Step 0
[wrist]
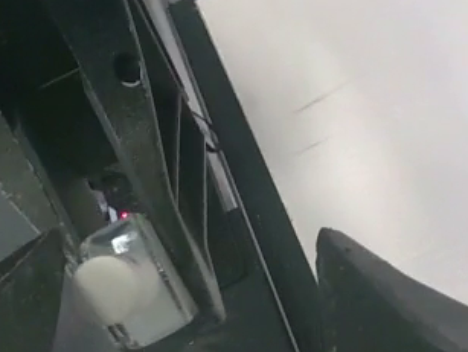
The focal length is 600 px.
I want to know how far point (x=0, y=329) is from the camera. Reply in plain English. 9.6 cm, roughly.
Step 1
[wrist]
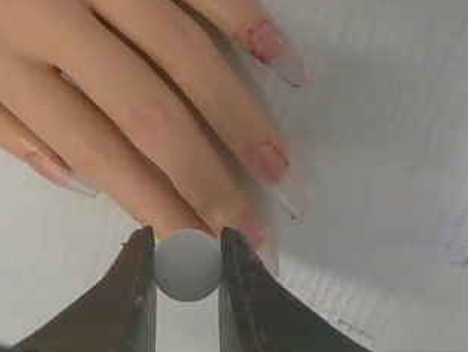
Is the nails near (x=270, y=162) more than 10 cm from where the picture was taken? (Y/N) Y
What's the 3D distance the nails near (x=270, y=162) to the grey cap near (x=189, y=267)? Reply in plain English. Approximately 4.3 cm.
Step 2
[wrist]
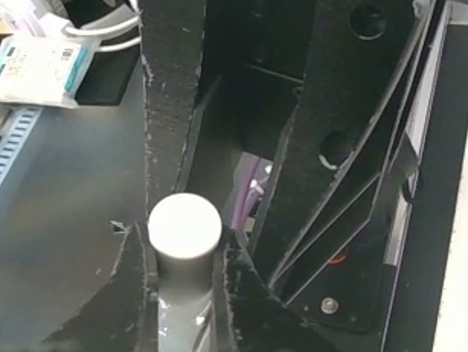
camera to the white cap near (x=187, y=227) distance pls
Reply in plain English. I'd estimate 13.1 cm.
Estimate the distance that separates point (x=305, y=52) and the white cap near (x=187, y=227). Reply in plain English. It's about 5.8 cm.
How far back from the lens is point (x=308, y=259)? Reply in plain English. Roughly 18.6 cm.
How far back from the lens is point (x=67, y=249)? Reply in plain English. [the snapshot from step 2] Point (x=67, y=249) sits about 61.7 cm away.
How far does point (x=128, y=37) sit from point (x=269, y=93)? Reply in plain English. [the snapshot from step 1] 4.1 cm or so.
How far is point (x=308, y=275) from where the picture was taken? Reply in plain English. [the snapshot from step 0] 48.0 cm, roughly.
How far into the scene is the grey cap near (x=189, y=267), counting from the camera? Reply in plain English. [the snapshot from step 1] Estimated at 13.3 cm.
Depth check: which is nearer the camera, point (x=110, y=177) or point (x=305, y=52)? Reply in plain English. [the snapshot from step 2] Point (x=305, y=52), by the look of it.
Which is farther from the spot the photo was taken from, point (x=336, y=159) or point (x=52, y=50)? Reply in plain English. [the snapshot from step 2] My answer is point (x=52, y=50).
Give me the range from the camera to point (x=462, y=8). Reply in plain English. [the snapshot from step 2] Looks like 66.5 cm.
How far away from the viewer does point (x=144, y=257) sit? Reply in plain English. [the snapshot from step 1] Looks like 12.1 cm.
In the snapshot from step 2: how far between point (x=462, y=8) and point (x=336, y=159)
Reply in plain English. About 59.3 cm, straight-line.
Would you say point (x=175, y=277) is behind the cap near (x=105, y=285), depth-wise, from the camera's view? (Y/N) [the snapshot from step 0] Y
